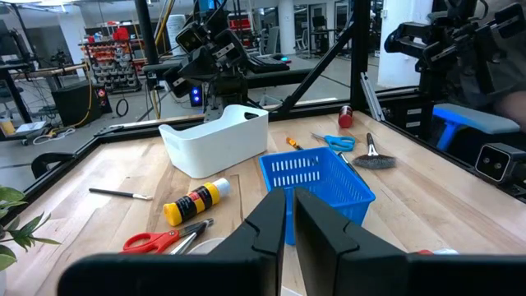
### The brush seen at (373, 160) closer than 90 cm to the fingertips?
Yes.

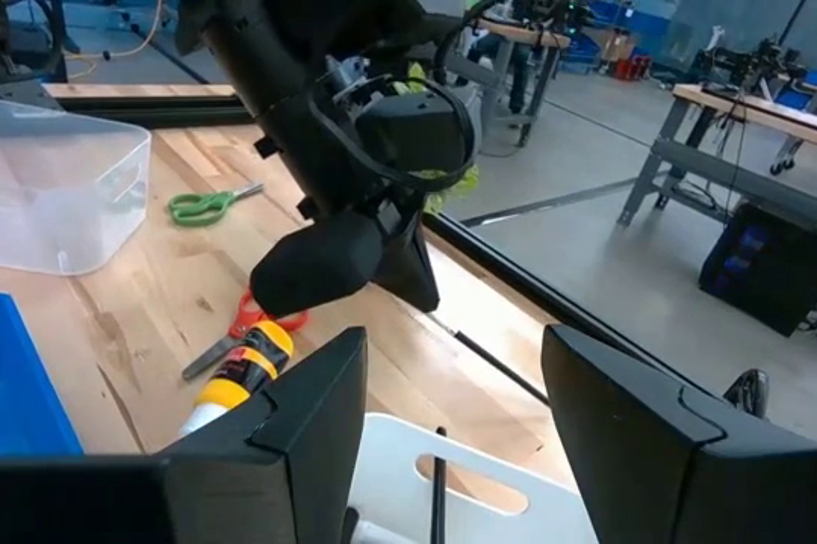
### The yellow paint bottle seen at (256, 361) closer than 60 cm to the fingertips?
Yes.

